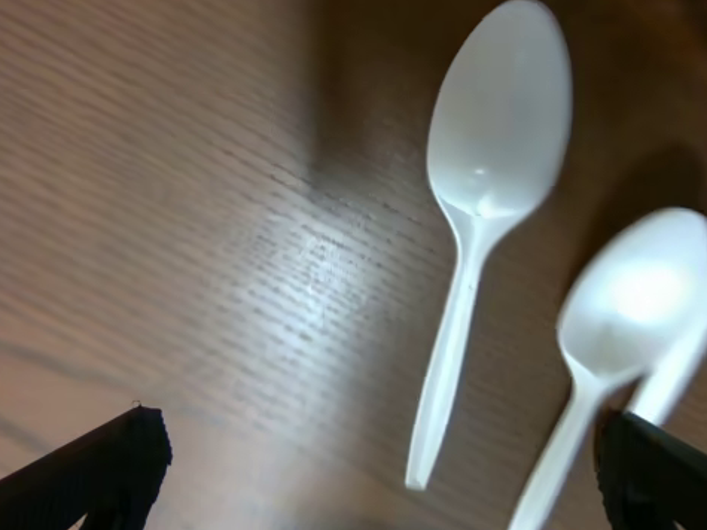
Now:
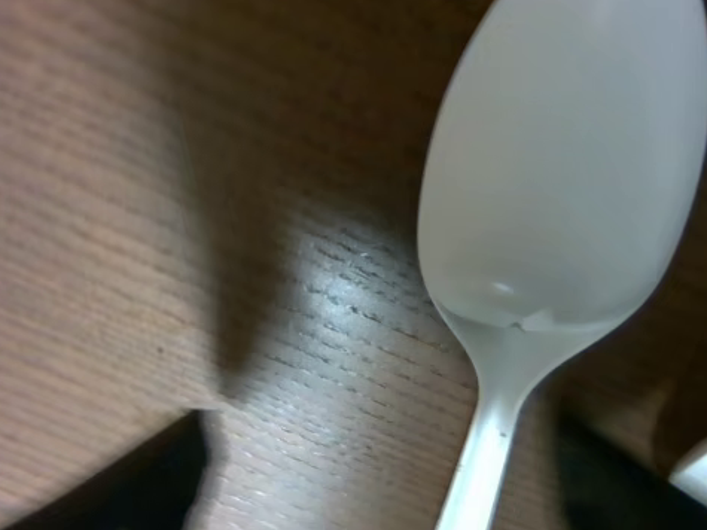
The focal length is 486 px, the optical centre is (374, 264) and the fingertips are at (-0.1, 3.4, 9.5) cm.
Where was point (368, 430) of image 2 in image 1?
[385, 298]
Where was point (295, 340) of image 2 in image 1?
[346, 228]
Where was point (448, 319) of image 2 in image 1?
[444, 207]
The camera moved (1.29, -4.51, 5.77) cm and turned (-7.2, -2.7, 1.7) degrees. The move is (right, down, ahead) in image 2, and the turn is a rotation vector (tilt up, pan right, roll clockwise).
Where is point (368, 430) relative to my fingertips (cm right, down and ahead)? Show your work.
In image 1: (385, 298)
Lens distortion: small
With the camera's turn undone = (385, 298) rotated by (7.2, 2.7, -1.7) degrees = (408, 236)
Parallax in y = 236 - 430 = -194 px
Pixels from centre = 236 - 264 = -28 px
Depth = (focal length × move down - pixels from centre × move ahead) / parallax = (486 × (-4.51) - (-28) × 5.77) / (-194) = (-2191.86 - (-161.56)) / (-194) = -2030.3 / (-194) = 10.5 cm
Right of the camera = (x - centre x) × depth / focal length = (368 - 374) × 10.5 / 486 = -0.1 cm
Down from the camera = (y - centre y) × depth / focal length = (430 - 264) × 10.5 / 486 = 3.6 cm
From the fingertips = (right, down, depth) - fingertips = (-0.1, 3.6, 10.5) - (-0.1, 3.4, 9.5) = (0.0, 0.2, 1.0) cm
Between the fingers? maybe
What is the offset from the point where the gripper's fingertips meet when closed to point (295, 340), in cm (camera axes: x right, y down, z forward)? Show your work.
In image 1: (346, 228)
Lens distortion: small
With the camera's turn undone = (346, 228) rotated by (7.2, 2.7, -1.7) degrees = (367, 166)
Parallax in y = 166 - 340 = -174 px
Pixels from centre = 166 - 264 = -98 px
Depth = (focal length × move down - pixels from centre × move ahead) / parallax = (486 × (-4.51) - (-98) × 5.77) / (-174) = (-2191.86 - (-565.46)) / (-174) = -1626.4 / (-174) = 9.3 cm
Right of the camera = (x - centre x) × depth / focal length = (295 - 374) × 9.3 / 486 = -1.5 cm
Down from the camera = (y - centre y) × depth / focal length = (340 - 264) × 9.3 / 486 = 1.5 cm
From the fingertips = (right, down, depth) - fingertips = (-1.5, 1.5, 9.3) - (-0.1, 3.4, 9.5) = (-1.4, -1.9, -0.2) cm
Between the fingers? no
